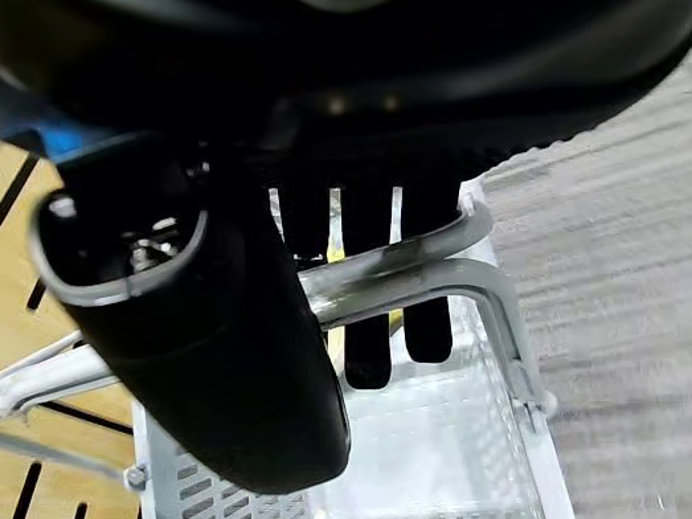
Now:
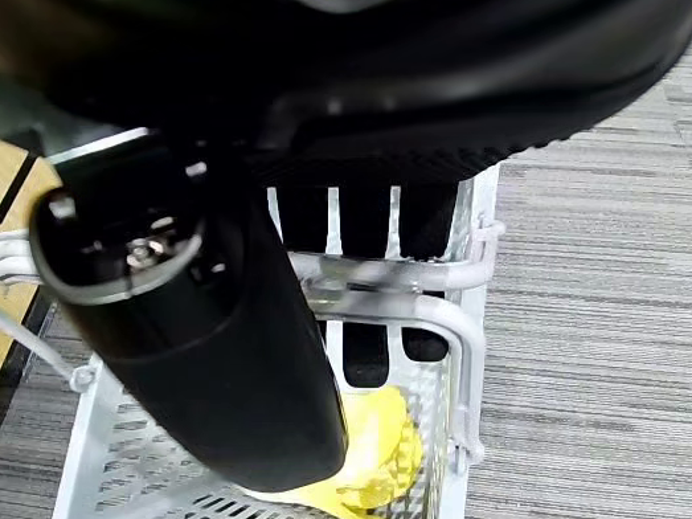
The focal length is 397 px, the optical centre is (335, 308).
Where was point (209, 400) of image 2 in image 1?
on the gripper
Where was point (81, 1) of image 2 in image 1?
on the gripper
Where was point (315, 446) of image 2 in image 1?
on the gripper
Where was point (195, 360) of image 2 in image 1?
on the gripper
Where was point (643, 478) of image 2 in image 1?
out of view
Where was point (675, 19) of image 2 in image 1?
on the gripper
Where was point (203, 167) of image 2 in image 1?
on the gripper
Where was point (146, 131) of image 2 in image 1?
on the gripper
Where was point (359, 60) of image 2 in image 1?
on the gripper
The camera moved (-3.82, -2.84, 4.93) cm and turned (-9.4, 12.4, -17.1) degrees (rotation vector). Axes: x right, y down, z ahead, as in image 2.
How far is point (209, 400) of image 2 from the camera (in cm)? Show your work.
Match in image 1: it moves with the camera, so can't triangulate
Depth by eye ≈ 7.4 cm
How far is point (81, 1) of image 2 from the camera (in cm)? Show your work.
Match in image 1: it moves with the camera, so can't triangulate
Depth by eye ≈ 4.1 cm
